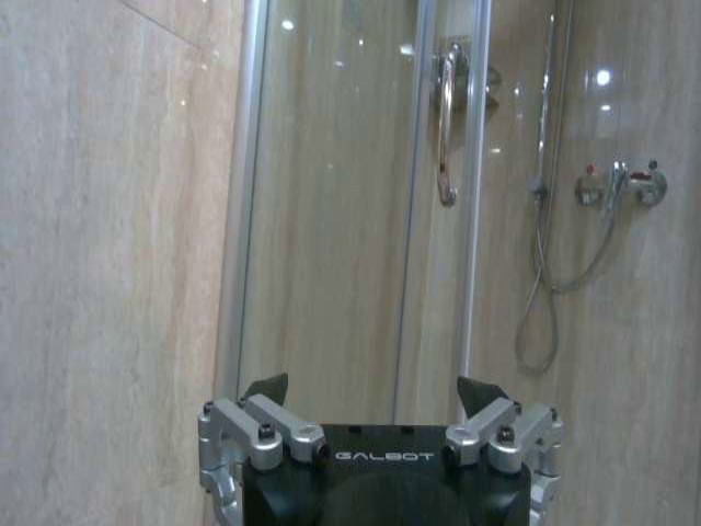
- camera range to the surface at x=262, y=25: 69.6 cm
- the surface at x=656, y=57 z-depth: 100.4 cm
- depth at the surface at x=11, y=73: 45.3 cm
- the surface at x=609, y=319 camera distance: 103.1 cm
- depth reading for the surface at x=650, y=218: 99.2 cm
